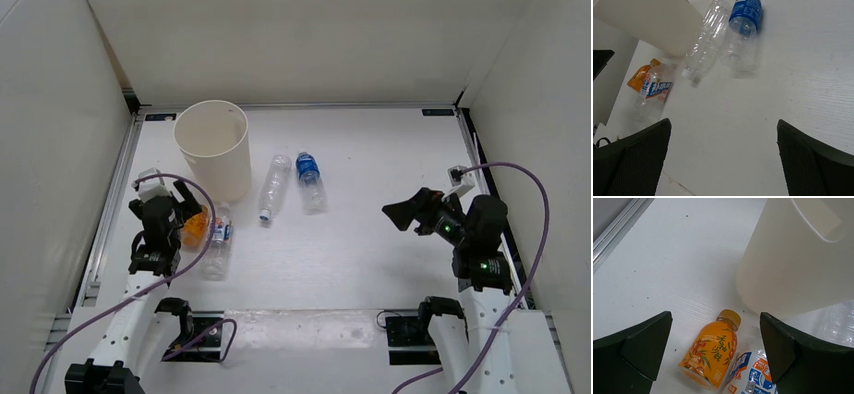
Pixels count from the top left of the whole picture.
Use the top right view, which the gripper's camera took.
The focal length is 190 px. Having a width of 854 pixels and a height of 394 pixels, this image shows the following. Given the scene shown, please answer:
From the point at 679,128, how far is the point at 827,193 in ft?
1.519

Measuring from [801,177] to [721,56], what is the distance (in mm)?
402

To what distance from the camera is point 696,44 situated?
0.563 meters

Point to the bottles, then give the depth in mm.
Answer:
[743,28], 425 mm

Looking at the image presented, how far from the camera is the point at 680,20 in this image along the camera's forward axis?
513mm

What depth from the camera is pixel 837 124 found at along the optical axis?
0.283 m

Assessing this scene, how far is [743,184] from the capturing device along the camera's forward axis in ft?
1.143

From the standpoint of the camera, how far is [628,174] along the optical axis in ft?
0.297

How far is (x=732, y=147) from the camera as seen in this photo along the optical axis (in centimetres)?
38.7

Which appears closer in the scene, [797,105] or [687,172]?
[797,105]

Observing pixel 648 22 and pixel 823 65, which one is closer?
pixel 823 65

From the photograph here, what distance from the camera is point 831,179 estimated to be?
0.211 ft

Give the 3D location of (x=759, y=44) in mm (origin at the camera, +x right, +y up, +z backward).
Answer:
(80, 119, -421)

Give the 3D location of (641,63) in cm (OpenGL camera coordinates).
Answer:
(-31.8, 13.5, -75.2)

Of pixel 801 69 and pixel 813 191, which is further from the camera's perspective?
pixel 801 69

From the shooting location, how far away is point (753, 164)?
0.348 meters

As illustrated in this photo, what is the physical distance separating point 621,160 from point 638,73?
0.561 metres

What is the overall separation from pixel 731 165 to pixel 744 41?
0.896ft
